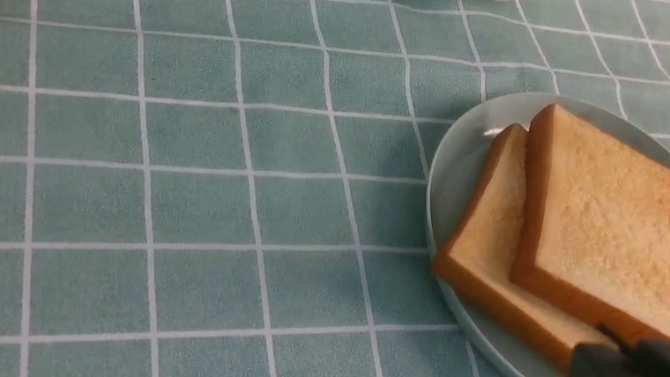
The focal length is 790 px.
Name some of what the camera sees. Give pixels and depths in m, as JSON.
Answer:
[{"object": "plate", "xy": [457, 170], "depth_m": 0.409}]

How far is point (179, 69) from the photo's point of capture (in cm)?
39.1

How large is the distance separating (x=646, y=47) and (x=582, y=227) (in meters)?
0.236

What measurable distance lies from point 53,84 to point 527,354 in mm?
248

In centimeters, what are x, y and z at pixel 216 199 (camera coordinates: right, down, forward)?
(-5.4, 0.5, 36.2)

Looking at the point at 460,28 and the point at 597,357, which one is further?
the point at 460,28

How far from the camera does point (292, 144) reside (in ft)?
1.298

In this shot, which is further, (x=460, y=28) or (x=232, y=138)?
(x=460, y=28)

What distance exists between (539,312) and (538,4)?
25.6 centimetres

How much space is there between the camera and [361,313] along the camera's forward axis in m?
0.362

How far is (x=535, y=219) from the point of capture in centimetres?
36.1

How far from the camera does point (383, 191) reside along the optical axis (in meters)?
0.403

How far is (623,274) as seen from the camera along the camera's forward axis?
0.367 metres

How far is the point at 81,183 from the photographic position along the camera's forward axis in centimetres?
33.7

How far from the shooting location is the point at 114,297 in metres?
0.318

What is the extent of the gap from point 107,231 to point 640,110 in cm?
34.6

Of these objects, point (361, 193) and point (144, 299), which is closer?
point (144, 299)

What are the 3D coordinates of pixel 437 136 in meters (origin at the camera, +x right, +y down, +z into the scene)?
(0.056, -0.028, 0.438)
